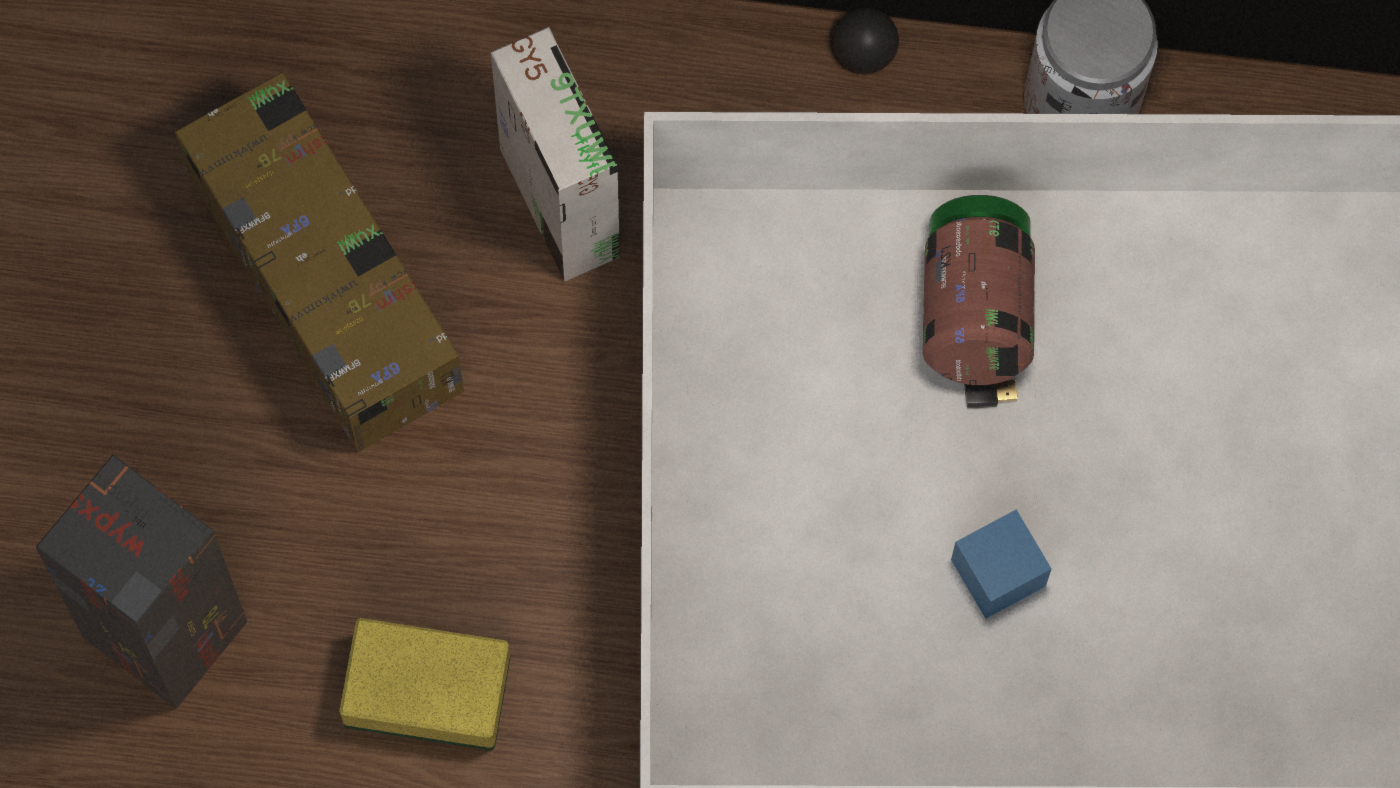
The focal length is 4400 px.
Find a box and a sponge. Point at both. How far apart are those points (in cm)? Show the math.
Box: pixel (143, 581), depth ≈ 236.3 cm
Sponge: pixel (425, 684), depth ≈ 252.2 cm
Difference in the image plane ≈ 15.6 cm
Depth difference = 252.2 − 236.3 = 15.9 cm
Straight-line distance = √(difference in the image plane² + depth difference²) = √(15.6² + 15.9²) = 22.3 cm
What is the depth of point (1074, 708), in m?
2.556
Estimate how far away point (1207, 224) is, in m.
2.643
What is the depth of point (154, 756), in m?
2.545
